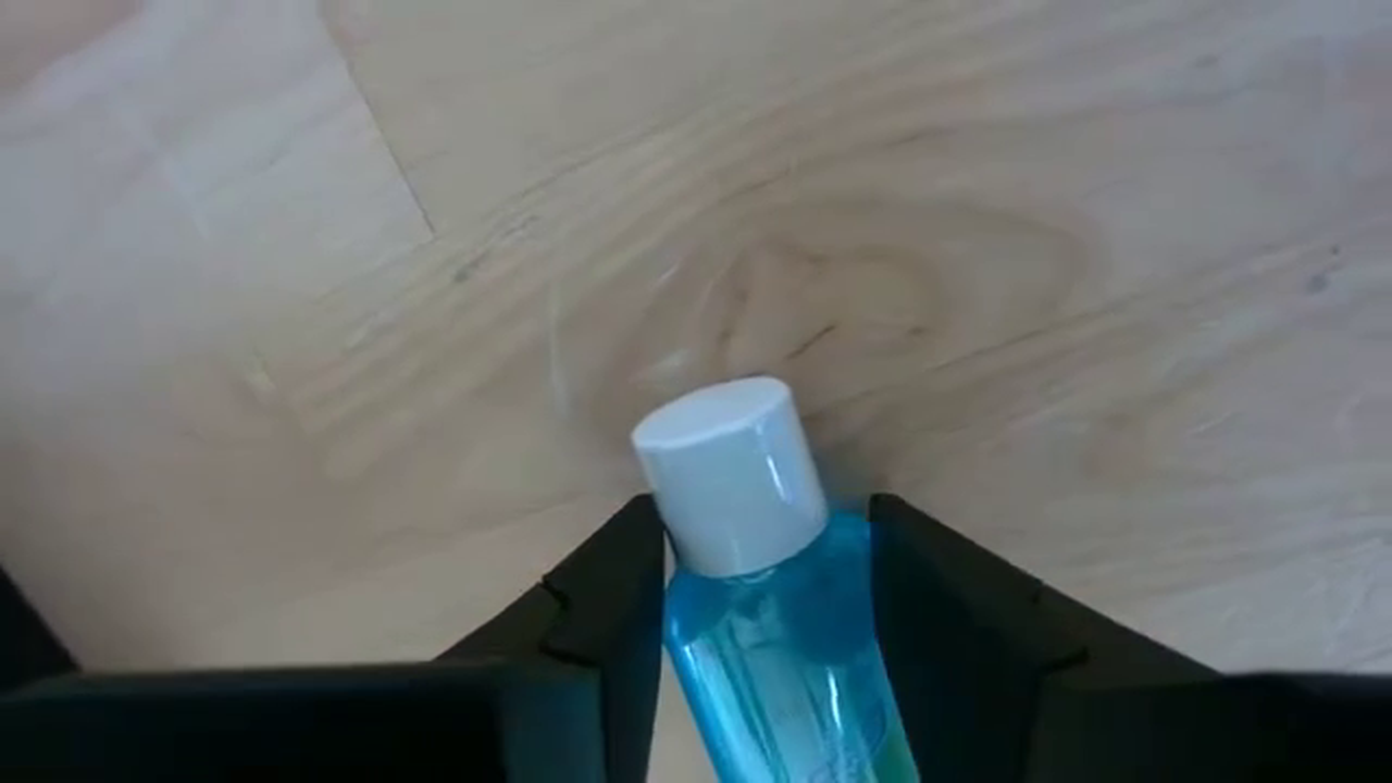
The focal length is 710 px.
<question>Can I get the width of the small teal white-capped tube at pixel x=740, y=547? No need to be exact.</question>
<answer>I'd put it at 2 cm.</answer>
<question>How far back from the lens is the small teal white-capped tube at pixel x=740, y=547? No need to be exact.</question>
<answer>It's roughly 10 cm from the lens.</answer>
